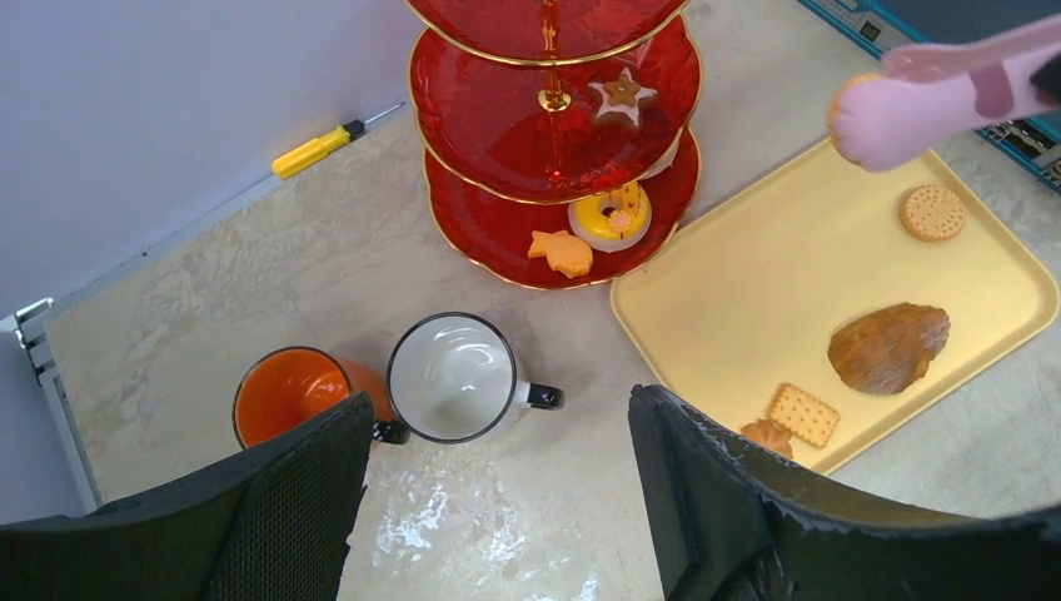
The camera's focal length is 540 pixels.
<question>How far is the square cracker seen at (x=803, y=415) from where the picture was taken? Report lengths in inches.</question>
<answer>Around 16.4 in</answer>
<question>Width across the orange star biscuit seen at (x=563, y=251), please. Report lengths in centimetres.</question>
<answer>Around 3.5 cm</answer>
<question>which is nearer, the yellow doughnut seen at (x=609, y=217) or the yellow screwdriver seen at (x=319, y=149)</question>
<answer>The yellow doughnut</answer>
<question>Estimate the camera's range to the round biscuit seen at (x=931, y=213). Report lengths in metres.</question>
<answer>Around 0.443 m</answer>
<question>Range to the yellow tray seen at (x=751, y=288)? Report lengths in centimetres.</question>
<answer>Around 44.9 cm</answer>
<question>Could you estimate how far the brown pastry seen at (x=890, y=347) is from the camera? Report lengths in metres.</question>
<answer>Around 0.405 m</answer>
